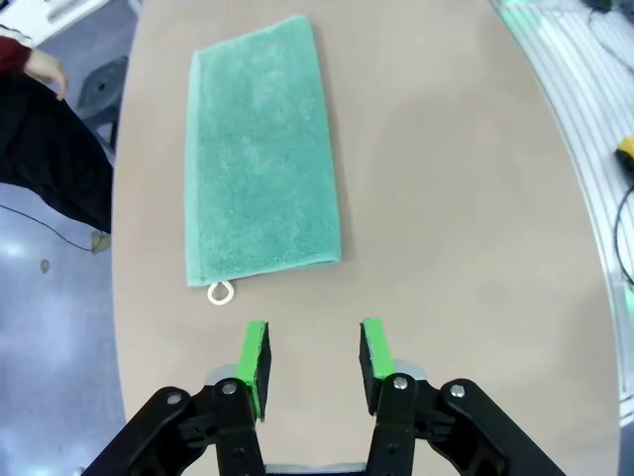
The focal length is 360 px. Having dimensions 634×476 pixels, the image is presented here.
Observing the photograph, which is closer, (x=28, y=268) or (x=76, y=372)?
(x=76, y=372)

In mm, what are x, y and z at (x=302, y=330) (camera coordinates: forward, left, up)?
(365, 13, -89)

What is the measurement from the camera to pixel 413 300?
0.352m

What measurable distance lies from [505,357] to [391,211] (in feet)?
0.645

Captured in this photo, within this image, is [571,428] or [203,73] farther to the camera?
[203,73]

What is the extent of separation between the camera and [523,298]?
331 millimetres

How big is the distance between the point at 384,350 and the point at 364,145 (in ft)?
1.023

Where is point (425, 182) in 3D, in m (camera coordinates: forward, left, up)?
(0.375, -0.120, 0.067)

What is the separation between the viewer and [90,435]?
1.284m

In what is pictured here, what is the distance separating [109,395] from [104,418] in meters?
0.129

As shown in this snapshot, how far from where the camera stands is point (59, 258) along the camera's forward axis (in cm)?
149.5

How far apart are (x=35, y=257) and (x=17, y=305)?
31.7cm

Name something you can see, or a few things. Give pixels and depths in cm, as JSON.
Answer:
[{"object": "towel", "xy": [259, 153], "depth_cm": 41.5}]

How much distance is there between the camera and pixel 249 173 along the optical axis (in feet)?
1.351

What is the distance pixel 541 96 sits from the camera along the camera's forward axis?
14.62 inches

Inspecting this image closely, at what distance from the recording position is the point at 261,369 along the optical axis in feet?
0.404

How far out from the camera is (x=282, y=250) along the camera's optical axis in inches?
15.12
